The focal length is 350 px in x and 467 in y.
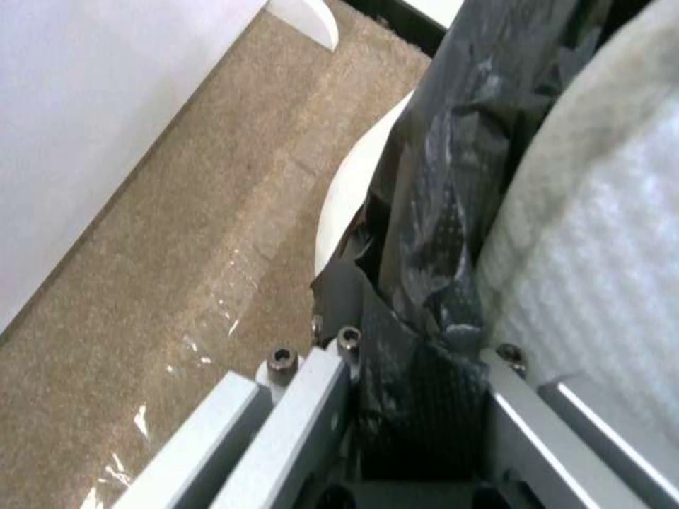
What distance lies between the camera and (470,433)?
82mm

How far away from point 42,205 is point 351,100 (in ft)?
1.368

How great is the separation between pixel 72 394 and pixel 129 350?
0.061 metres

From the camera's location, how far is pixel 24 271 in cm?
35.4

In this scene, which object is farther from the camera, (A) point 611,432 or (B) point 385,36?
(B) point 385,36

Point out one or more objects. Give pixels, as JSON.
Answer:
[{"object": "slipper", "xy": [602, 247]}, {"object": "crinkly black bag", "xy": [439, 211]}]

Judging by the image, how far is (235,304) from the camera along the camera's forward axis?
0.421m

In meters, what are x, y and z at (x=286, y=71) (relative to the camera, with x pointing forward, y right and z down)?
(0.561, -0.084, -0.224)

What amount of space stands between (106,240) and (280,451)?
451 millimetres

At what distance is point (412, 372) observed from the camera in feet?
0.267

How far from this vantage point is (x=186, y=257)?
432 mm

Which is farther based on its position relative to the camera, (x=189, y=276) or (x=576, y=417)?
(x=189, y=276)

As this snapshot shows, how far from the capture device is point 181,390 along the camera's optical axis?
38.0 cm

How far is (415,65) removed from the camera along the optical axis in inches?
24.41

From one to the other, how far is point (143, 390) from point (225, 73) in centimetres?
36.4

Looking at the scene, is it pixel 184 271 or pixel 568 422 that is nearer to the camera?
pixel 568 422

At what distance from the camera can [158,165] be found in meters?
0.467

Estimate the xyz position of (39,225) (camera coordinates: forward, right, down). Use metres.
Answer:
(0.350, -0.305, -0.022)
